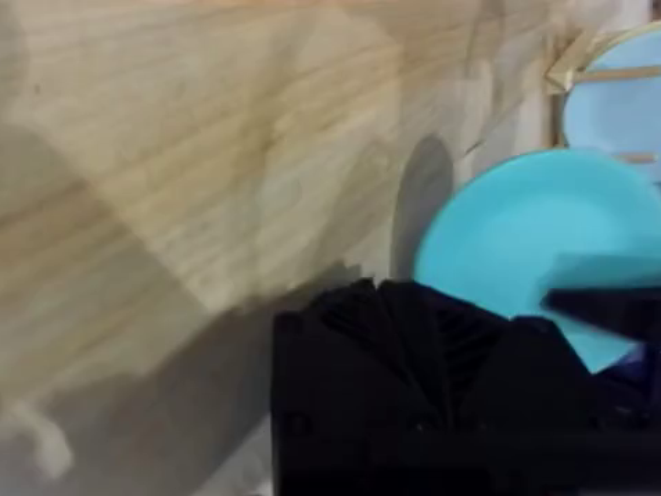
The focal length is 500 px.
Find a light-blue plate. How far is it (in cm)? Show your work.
Location: (559, 222)
Endpoints: (460, 191), (642, 285)
Apparent span = √((642 - 460)² + (285 - 191)²) = 205 px
Physical span ≈ 9.1 cm
Depth = focal length · physical span / apparent span = 500 · 9.1 / 205 = 22.2 cm
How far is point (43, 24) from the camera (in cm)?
10.3
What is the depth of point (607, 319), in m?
0.214
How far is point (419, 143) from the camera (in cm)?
24.0
